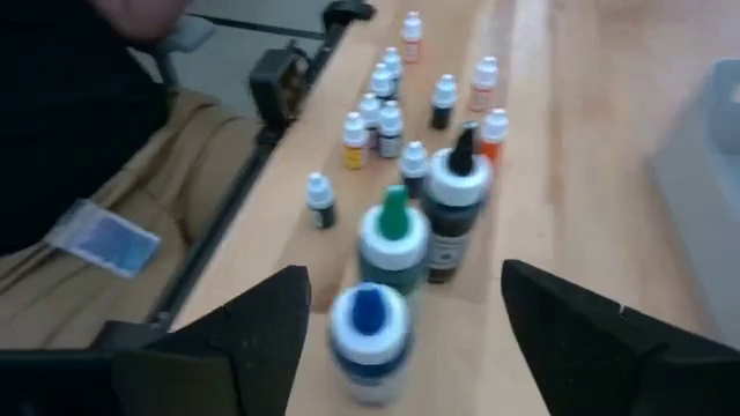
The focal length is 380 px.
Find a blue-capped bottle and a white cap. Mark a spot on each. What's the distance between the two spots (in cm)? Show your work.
Blue-capped bottle: pixel (371, 339), depth ~ 13.6 cm
White cap: pixel (445, 91), depth ~ 30.2 cm
Offset in the image plane ~ 15.4 cm
Depth offset = 30.2 - 13.6 = 16.6 cm
Total distance = sqrt(offset in the image plane**2 + depth offset**2) = sqrt(15.4**2 + 16.6**2) = 22.6 cm
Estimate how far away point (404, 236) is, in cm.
15.3
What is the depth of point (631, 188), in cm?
29.0
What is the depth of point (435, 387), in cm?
20.9
